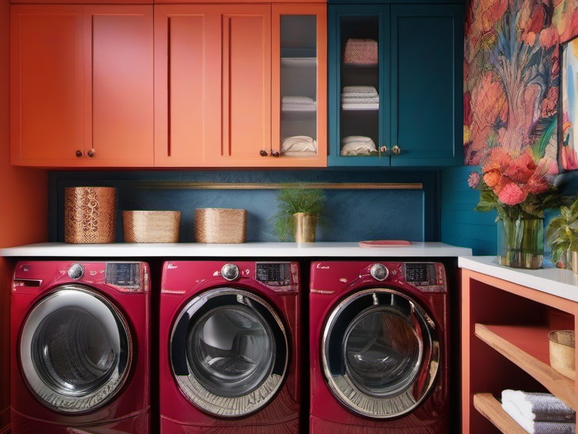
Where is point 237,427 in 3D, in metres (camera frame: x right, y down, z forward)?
(-0.22, 0.89, 2.22)

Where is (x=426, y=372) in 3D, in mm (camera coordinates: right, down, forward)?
(578, 658, 2267)

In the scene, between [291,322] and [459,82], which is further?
[459,82]

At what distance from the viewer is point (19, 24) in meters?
2.53

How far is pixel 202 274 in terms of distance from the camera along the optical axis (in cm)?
225

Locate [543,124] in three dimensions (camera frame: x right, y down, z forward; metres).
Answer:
(0.91, -0.33, 1.99)

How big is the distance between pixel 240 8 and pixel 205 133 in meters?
0.63

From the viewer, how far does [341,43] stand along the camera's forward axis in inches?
106

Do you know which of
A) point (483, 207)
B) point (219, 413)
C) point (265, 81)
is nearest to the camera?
point (483, 207)

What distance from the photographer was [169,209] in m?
2.96

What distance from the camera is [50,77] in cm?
255

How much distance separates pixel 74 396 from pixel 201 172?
1.35 metres

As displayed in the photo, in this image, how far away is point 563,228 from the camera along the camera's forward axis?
59.6 inches

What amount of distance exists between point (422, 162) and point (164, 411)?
1.70m

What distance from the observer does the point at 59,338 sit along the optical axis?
221 cm

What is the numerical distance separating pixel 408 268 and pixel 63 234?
1874mm

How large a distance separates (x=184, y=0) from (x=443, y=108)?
138 centimetres

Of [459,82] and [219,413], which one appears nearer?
[219,413]

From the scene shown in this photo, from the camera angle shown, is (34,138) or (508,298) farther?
(34,138)

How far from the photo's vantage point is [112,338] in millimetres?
2184

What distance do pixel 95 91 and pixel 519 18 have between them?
74.3 inches

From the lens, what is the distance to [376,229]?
3.03m

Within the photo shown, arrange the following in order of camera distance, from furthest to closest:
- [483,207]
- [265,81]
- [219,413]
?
[265,81] > [219,413] > [483,207]
